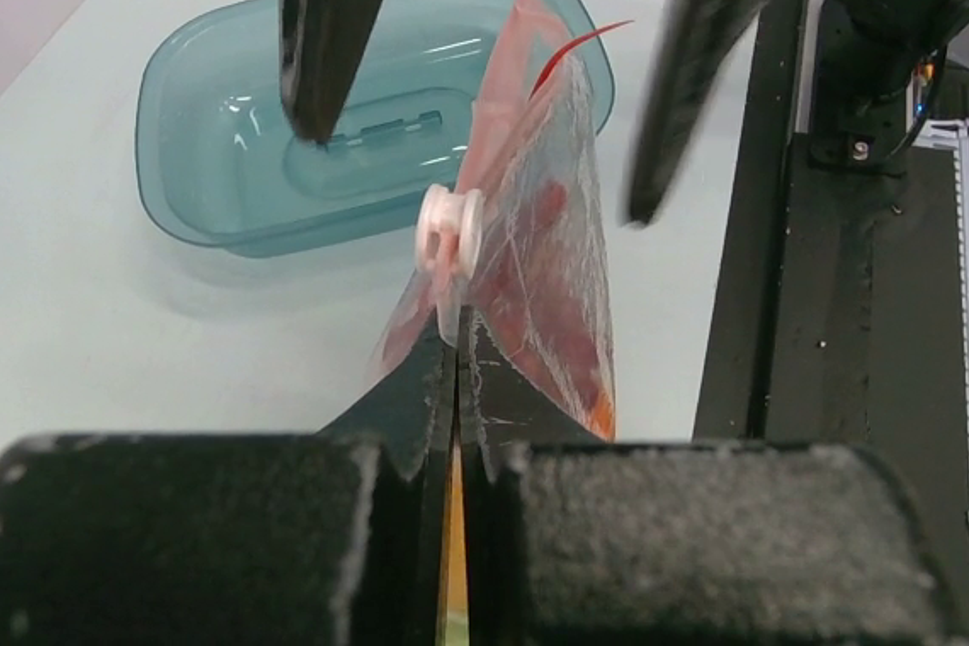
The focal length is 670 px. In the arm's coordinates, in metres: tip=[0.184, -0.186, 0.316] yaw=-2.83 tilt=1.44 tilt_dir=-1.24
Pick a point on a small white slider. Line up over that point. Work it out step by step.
Small white slider: pixel (456, 226)
Where the gripper would land: (456, 324)
Gap right in the image: about 0.004 m
Gap up in the image: about 0.005 m
Image right, in the arm's axes = (cos(yaw), sin(yaw)) = (cos(-2.83), sin(-2.83)) = (-0.952, -0.307)
Image up, in the arm's axes = (-sin(yaw), cos(yaw)) = (0.307, -0.952)
Move = gap right * image right + gap up * image up = 0.004 * (-0.952, -0.307) + 0.005 * (0.307, -0.952) = (-0.002, -0.006) m
Goal = tip + move = (0.184, -0.186) + (-0.002, -0.006) = (0.182, -0.192) m
Length of the move = sqrt((-0.002)^2 + (-0.006)^2) = 0.006 m
Lined up already (within 0.02 m)? 0.006 < 0.02, so yes
